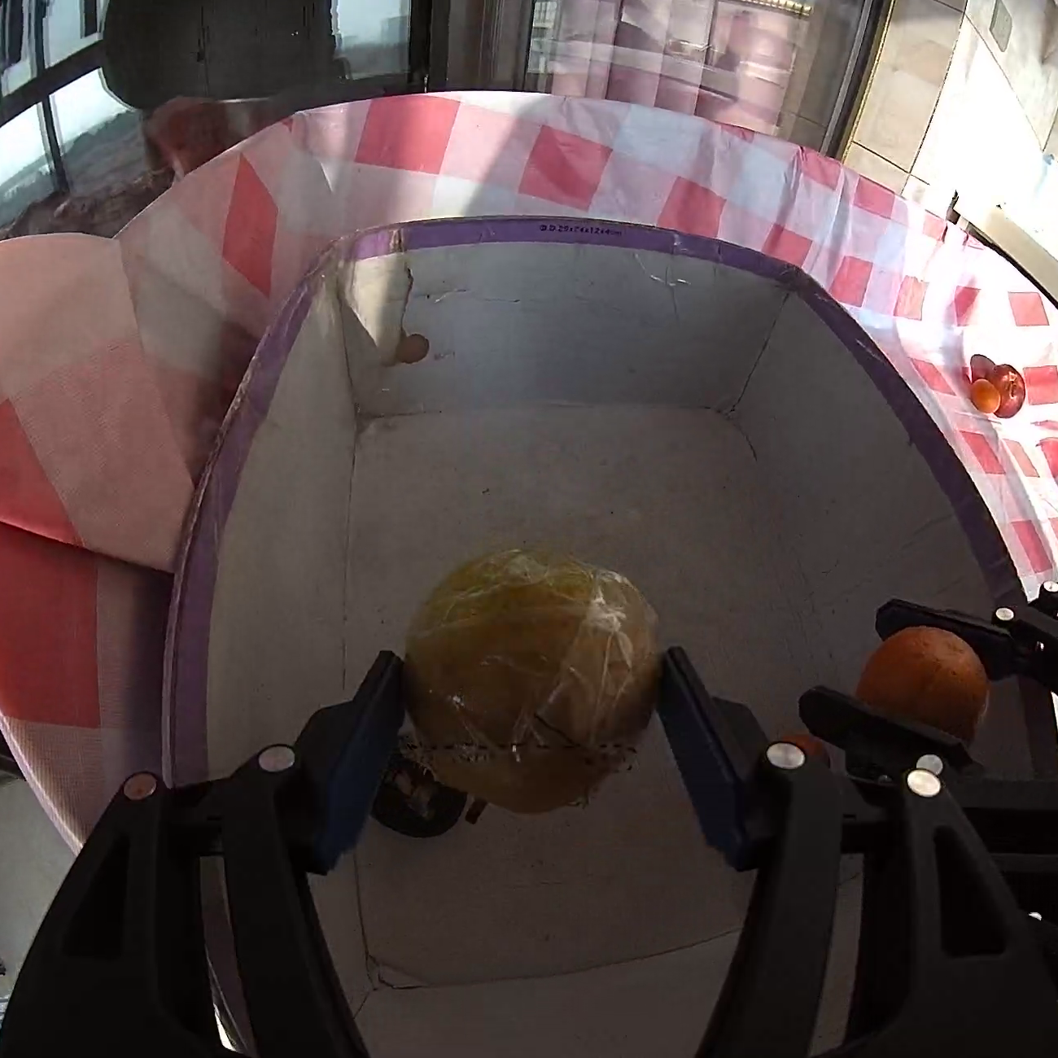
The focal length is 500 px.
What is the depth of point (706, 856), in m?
0.173
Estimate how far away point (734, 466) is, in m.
0.283
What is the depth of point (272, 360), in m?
0.140
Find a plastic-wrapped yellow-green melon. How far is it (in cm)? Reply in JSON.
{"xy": [532, 679], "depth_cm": 9.3}
